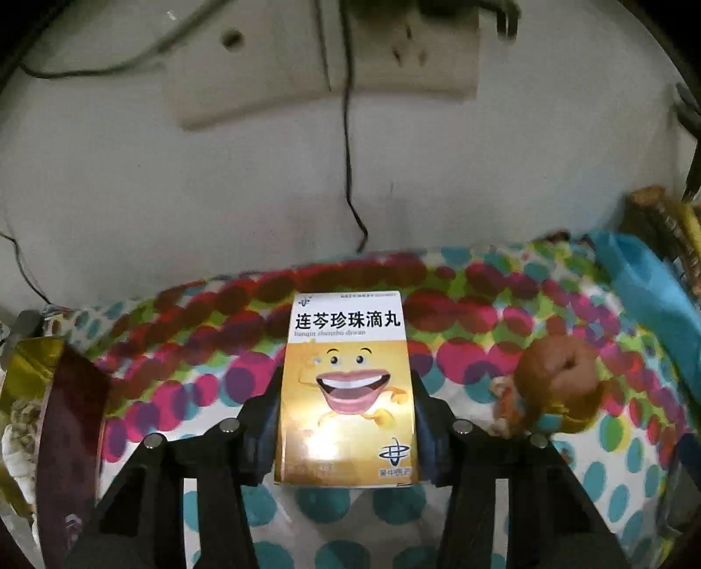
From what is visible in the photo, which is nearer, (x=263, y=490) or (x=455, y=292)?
(x=263, y=490)

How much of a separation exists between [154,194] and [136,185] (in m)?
0.017

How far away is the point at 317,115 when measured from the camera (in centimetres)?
12.3

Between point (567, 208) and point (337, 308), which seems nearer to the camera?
point (337, 308)

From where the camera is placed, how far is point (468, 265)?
0.179 metres

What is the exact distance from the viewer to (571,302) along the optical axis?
0.147m

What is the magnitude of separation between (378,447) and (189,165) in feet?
0.599

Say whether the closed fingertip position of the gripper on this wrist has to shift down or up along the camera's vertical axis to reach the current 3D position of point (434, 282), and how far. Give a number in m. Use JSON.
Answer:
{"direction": "up", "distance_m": 0.048}

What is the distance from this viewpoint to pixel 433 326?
0.149 m

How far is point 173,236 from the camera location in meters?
0.169

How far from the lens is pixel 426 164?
15.2cm

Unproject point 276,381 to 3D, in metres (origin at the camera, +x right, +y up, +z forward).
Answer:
(-0.029, -0.033, 0.107)

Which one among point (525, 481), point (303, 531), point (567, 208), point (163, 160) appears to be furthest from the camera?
point (567, 208)

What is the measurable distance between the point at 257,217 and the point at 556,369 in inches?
7.31

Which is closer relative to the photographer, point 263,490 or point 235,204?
point 263,490

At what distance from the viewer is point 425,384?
0.128m

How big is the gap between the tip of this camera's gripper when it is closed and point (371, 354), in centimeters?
2.7

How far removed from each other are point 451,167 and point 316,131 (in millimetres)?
90

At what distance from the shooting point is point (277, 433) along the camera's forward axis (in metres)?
0.091

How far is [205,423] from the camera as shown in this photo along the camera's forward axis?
0.400 ft

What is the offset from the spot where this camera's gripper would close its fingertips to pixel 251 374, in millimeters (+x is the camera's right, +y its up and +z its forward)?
(-52, -5, 10)

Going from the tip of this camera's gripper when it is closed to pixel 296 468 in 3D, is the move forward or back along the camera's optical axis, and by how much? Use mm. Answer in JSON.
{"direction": "back", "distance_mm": 48}

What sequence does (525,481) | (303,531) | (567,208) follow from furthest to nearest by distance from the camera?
(567,208) → (303,531) → (525,481)

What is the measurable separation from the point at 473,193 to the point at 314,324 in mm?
148

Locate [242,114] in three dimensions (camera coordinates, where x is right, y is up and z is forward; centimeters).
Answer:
(-5.8, 10.5, 11.5)

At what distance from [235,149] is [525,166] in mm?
202

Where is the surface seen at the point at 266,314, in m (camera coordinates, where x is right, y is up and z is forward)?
(-0.051, -0.008, 0.166)
